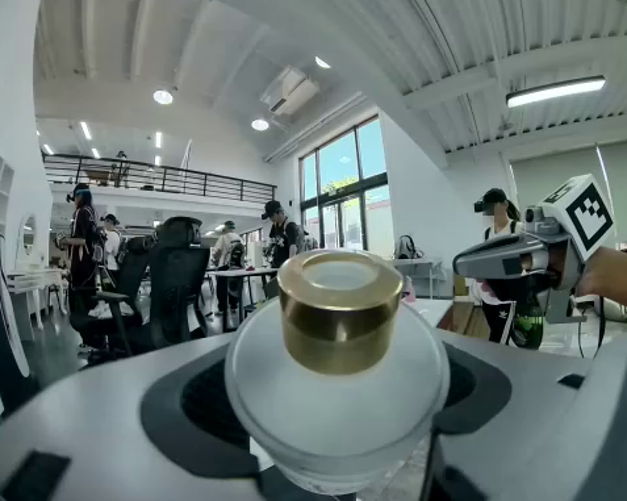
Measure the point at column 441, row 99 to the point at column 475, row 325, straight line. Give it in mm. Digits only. 2678
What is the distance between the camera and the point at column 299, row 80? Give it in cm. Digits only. 379.1
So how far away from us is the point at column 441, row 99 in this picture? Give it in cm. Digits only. 141.8
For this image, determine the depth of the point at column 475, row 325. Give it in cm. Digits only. 194.6
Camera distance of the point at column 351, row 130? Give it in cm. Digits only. 479.2
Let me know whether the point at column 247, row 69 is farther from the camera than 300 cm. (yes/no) Yes.
